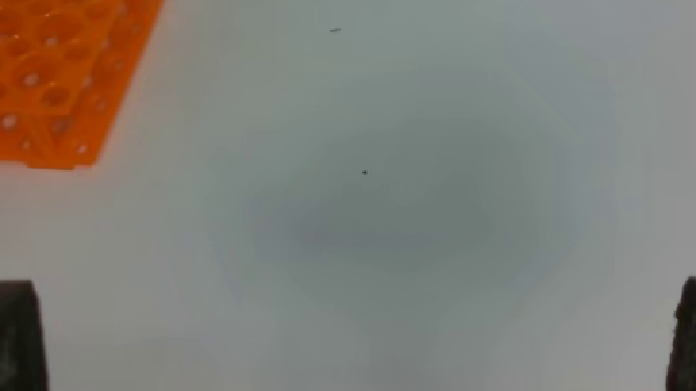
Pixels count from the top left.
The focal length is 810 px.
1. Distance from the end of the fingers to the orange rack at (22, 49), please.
About 411 mm.
